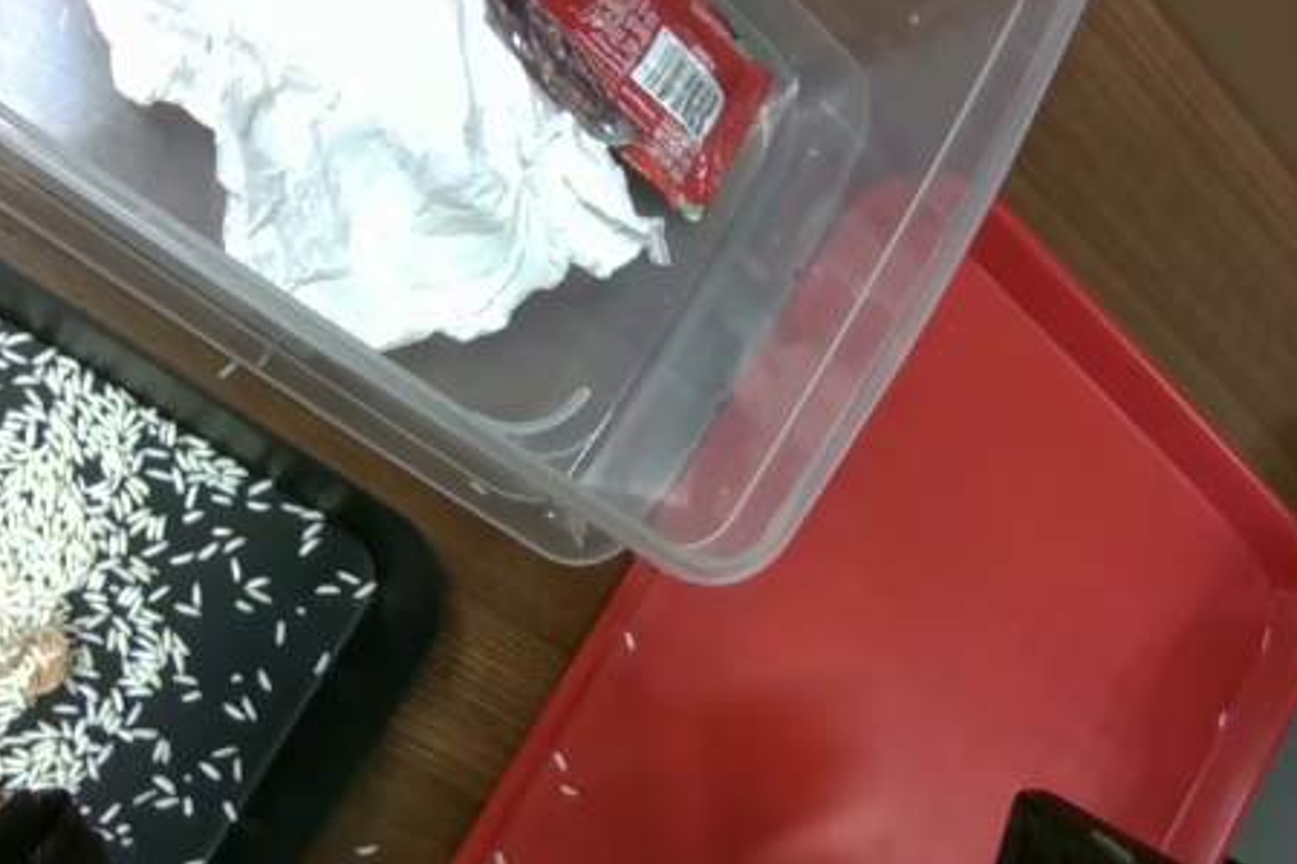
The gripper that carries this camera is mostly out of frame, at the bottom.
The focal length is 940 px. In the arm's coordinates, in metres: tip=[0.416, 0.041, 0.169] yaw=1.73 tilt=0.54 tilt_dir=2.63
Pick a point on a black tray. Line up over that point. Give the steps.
Black tray: pixel (371, 634)
Where the gripper would land: (324, 601)
Error right in the picture ≈ 0.013 m
Error up in the picture ≈ -0.010 m
Picture right, in the arm's axes = (cos(yaw), sin(yaw)) = (cos(1.73), sin(1.73)) = (-0.159, 0.987)
Picture up, in the arm's axes = (-sin(yaw), cos(yaw)) = (-0.987, -0.159)
Move = error right · picture right + error up · picture up = 0.013 · (-0.159, 0.987) + (-0.010) · (-0.987, -0.159) = (0.008, 0.014) m
New position = tip + move = (0.416, 0.041) + (0.008, 0.014) = (0.424, 0.055) m
Length of the move = √(0.008² + 0.014²) = 0.016 m
Lined up before moving (within 0.02 m)? 0.016 < 0.02, so yes
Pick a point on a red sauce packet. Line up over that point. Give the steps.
Red sauce packet: pixel (686, 85)
Where the gripper would land: (324, 601)
Error right in the picture ≈ 0.100 m
Error up in the picture ≈ 0.149 m
Picture right, in the arm's axes = (cos(yaw), sin(yaw)) = (cos(1.73), sin(1.73)) = (-0.159, 0.987)
Picture up, in the arm's axes = (-sin(yaw), cos(yaw)) = (-0.987, -0.159)
Move = error right · picture right + error up · picture up = 0.100 · (-0.159, 0.987) + 0.149 · (-0.987, -0.159) = (-0.163, 0.075) m
New position = tip + move = (0.416, 0.041) + (-0.163, 0.075) = (0.253, 0.116) m
Length of the move = √((-0.163)² + 0.075²) = 0.179 m
Lined up before moving (within 0.02 m)? 0.179 ≥ 0.02, so no
